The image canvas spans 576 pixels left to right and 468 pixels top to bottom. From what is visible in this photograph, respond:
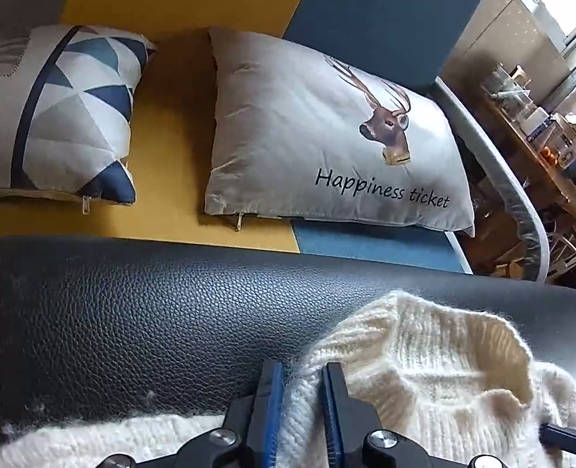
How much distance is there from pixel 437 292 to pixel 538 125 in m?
1.022

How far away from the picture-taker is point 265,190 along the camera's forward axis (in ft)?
1.342

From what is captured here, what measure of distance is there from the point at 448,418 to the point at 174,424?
0.121m

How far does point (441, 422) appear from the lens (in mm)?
128

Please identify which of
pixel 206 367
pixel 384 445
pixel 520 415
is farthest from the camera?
pixel 520 415

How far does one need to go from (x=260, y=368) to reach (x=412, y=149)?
476 mm

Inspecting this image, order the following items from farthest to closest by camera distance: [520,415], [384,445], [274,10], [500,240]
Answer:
1. [500,240]
2. [274,10]
3. [520,415]
4. [384,445]

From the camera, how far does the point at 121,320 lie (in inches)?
4.44

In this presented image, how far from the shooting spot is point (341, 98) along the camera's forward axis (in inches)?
18.04

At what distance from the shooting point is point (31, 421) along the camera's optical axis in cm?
7.6

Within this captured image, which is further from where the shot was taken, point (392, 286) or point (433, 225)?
point (433, 225)

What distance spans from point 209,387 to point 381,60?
0.663 metres

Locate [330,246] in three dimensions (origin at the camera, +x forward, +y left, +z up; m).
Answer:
(0.463, -0.058, -0.016)

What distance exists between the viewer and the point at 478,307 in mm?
223

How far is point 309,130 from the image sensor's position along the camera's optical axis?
422 millimetres

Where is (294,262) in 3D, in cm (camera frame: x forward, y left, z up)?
(17.2, -0.3, -1.4)

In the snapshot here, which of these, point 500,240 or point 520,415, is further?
point 500,240

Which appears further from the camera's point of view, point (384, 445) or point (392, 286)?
point (392, 286)

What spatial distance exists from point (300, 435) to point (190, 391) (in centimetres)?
4.1

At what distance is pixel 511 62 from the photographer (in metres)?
0.941

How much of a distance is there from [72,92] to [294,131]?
0.264m

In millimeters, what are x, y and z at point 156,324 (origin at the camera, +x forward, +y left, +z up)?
(118, 49, -32)

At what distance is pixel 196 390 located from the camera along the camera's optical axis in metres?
0.108
